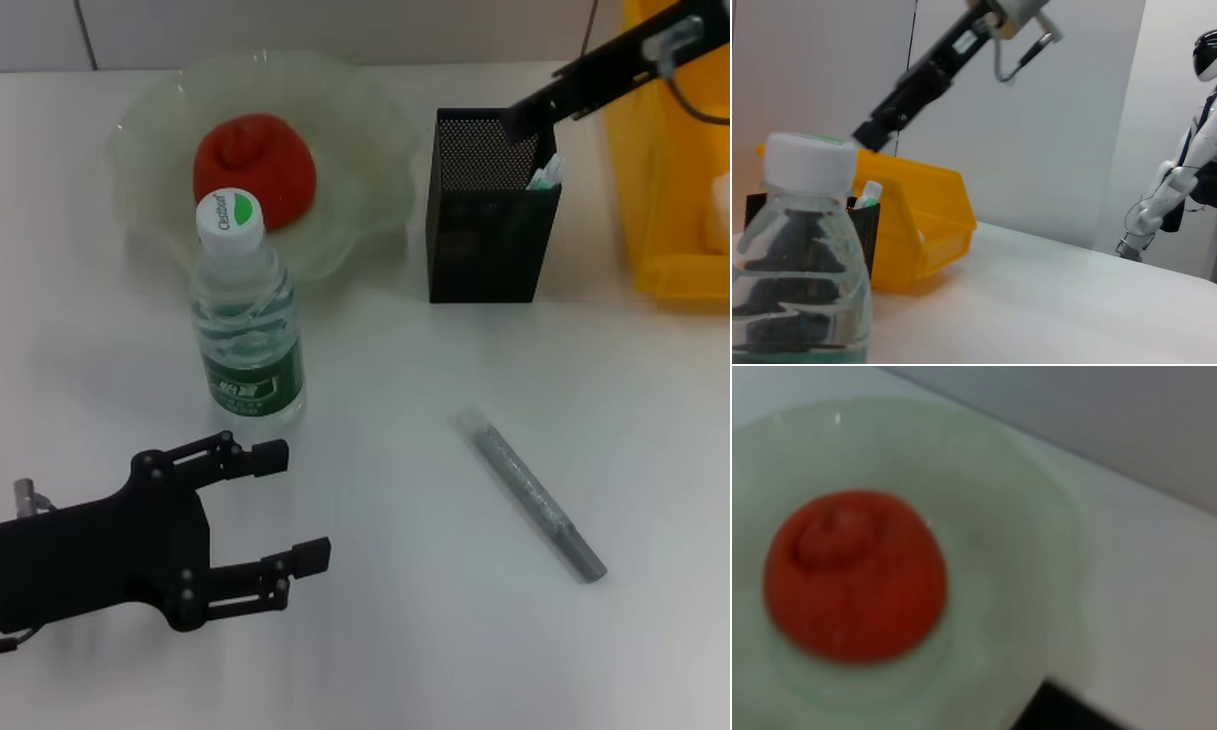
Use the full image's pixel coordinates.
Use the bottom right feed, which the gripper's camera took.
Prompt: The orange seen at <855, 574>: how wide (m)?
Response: About 0.085 meters

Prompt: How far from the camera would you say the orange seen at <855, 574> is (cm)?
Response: About 36.3 centimeters

